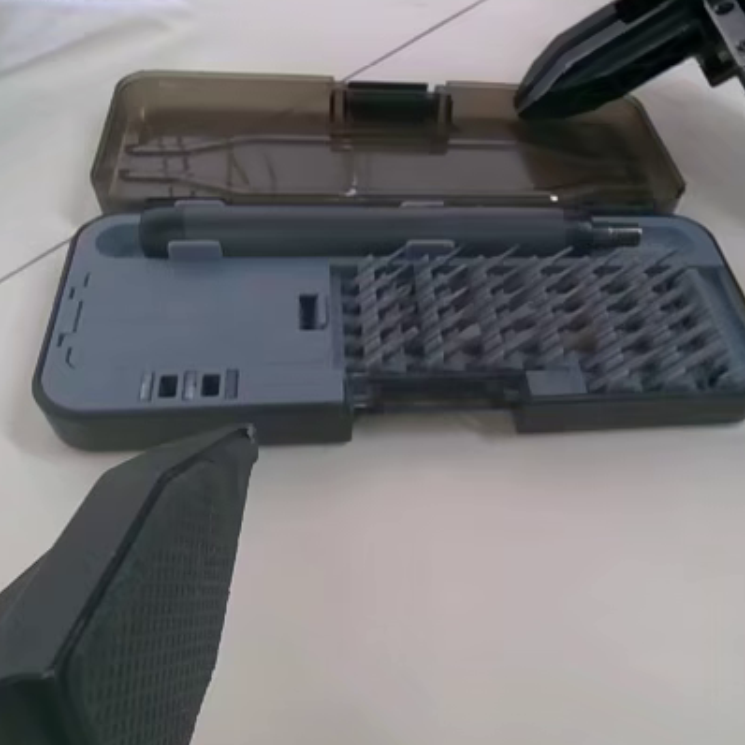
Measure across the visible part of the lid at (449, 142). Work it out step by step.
Actual span ≈ 21.4 cm
Endpoints: (102, 141), (661, 143)
Span in the image = √((661 − 102)² + (143 − 141)²) = 559 px
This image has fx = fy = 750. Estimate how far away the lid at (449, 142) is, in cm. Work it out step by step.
Depth = focal length × actual span / span in the image = 750 × 21.4 / 559 = 28.7 cm
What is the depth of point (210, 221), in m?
0.22
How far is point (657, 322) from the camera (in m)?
0.22
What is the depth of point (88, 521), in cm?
6.9
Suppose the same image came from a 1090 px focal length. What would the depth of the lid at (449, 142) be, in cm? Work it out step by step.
Depth = focal length × actual span / span in the image = 1090 × 21.4 / 559 = 41.7 cm
